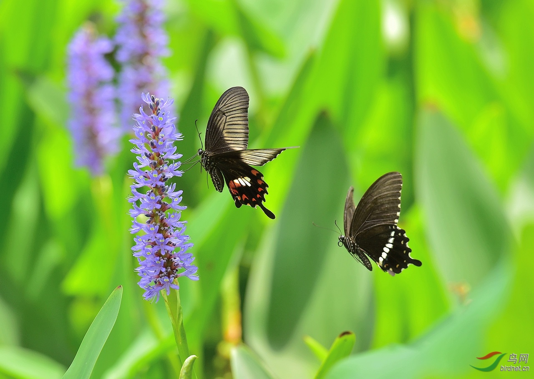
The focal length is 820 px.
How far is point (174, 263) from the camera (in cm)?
31.7
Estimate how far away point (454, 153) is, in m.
0.610
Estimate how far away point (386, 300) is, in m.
0.598
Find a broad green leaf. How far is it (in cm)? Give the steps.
Position in the image: (303, 233)
Endpoints: (277, 346), (327, 114)
Apparent span = sqrt((327 - 277)**2 + (346 - 114)**2) = 237 px
True span ~ 16.0 cm
Depth = focal length * true span / apparent span = 820 * 16.0 / 237 = 55.4 cm
